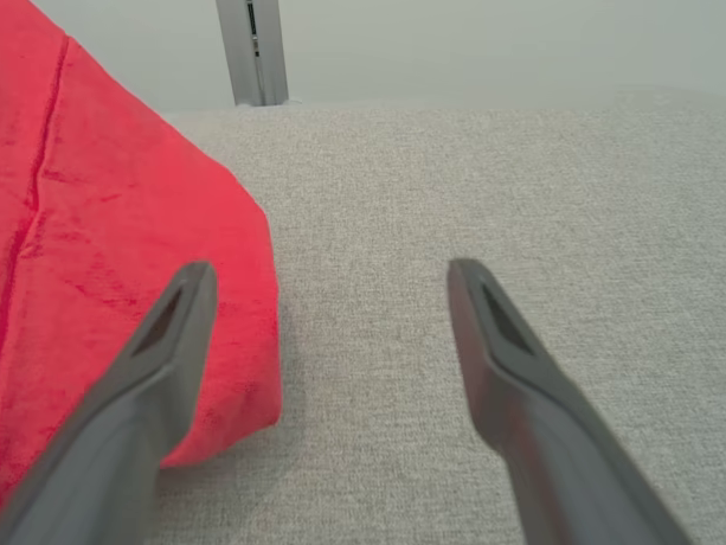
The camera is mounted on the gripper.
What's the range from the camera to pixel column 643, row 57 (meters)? The distance between the lens and pixel column 643, row 57 is 0.713 meters.
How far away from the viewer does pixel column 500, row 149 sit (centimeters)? From the lens, pixel column 500, row 149 is about 36.0 centimeters away.
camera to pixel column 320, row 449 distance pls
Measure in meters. In camera coordinates, pixel column 320, row 449 has a depth of 0.201 meters.
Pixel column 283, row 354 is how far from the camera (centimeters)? The distance between the lens and pixel column 283, row 354 is 23.0 centimeters.
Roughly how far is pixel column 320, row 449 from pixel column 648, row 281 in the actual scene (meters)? The estimated distance from pixel column 648, row 281 to pixel column 320, row 449 is 0.163 meters.
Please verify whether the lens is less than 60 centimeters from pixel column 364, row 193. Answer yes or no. yes
